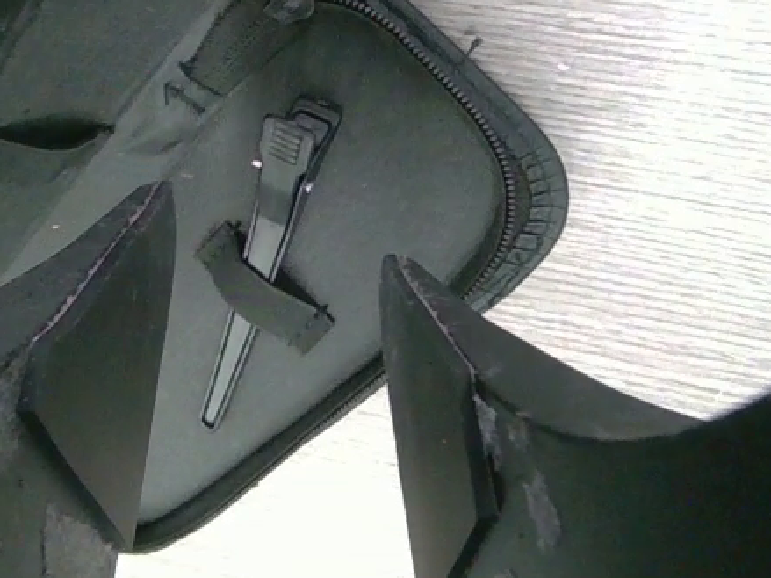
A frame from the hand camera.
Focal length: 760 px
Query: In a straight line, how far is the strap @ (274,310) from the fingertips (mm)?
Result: My estimate: 74 mm.
